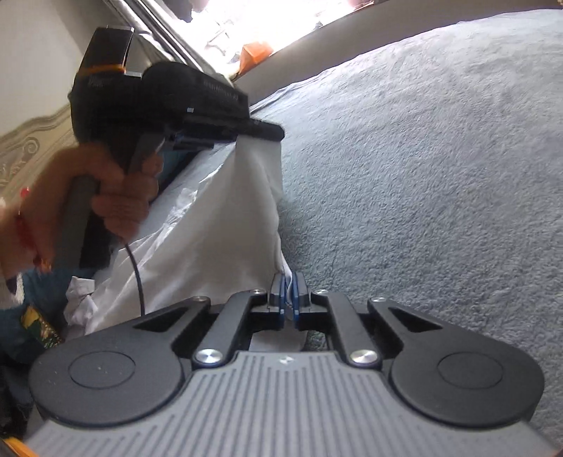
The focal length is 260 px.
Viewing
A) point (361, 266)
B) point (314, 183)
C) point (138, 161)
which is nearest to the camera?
point (361, 266)

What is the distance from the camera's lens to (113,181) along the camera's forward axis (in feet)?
0.475

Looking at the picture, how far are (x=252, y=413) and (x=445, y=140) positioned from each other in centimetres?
18.8

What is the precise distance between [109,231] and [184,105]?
10.4cm

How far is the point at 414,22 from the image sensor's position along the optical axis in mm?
854

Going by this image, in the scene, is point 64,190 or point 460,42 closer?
point 64,190

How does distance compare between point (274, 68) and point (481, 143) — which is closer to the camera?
point (481, 143)

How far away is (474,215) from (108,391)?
0.152 m

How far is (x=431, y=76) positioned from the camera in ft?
0.789

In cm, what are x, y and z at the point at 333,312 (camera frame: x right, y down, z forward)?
(1.5, 3.0, 8.1)

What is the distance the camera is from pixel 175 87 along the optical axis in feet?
0.396

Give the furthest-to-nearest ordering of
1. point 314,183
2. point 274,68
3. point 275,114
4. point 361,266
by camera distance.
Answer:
point 274,68
point 275,114
point 314,183
point 361,266

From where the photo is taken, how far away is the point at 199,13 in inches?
59.06

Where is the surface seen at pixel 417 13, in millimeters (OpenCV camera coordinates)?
(600, -965, 816)

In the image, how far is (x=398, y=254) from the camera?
0.120 m

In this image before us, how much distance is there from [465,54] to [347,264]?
0.335m

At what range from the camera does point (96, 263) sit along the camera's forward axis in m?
0.150

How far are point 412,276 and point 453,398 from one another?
0.073 metres

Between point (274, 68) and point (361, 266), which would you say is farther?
point (274, 68)

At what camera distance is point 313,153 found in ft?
0.864

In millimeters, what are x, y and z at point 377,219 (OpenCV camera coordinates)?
(51, -1, 144)

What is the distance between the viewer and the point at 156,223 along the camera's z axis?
1.580ft

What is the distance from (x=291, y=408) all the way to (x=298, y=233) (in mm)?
140
